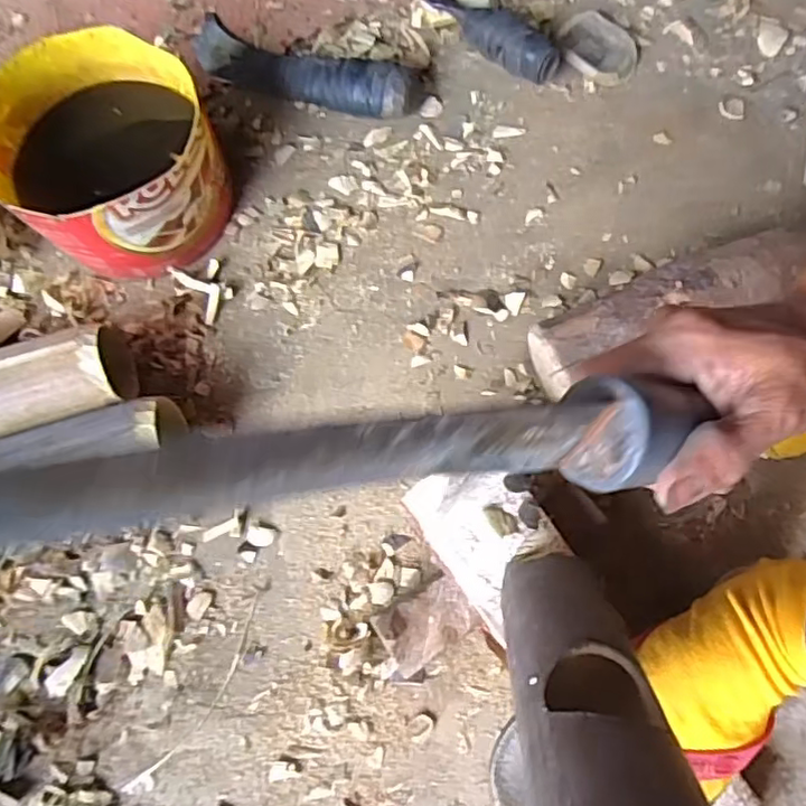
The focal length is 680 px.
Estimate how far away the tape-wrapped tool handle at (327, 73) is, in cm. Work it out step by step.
Opposite edges: (193, 40), (426, 103)
Physical size ≈ 20.3 cm
Size in pixels = √((426 - 193)² + (103 - 40)²) = 241 px
Distance = focal length × physical size / size in pixels = 680 × 20.3 / 241 = 57.3 cm
